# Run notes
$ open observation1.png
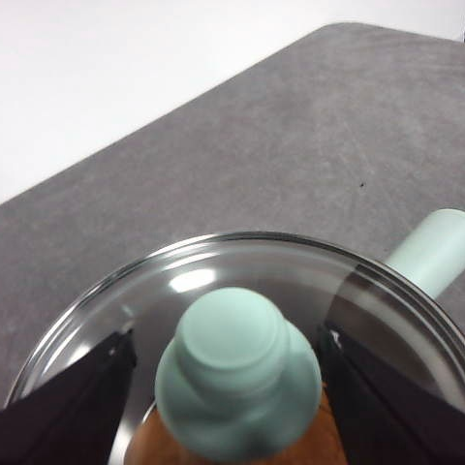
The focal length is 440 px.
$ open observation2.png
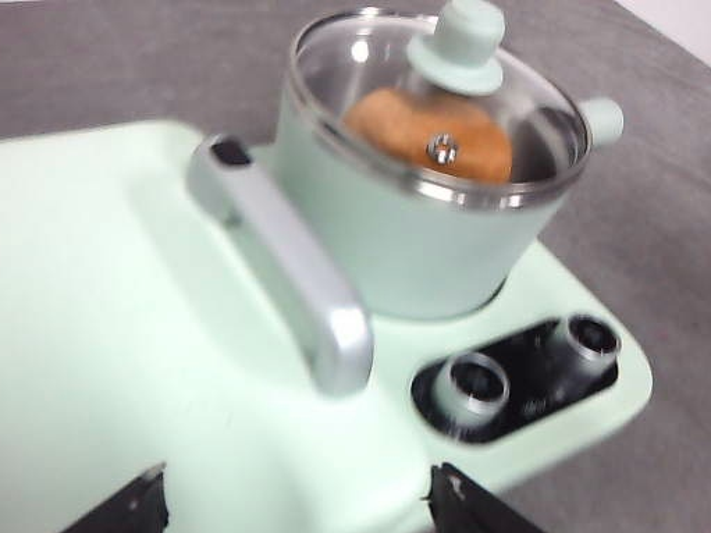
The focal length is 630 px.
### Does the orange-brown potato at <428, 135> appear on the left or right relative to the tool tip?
Right.

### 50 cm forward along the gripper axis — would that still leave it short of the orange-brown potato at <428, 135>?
No.

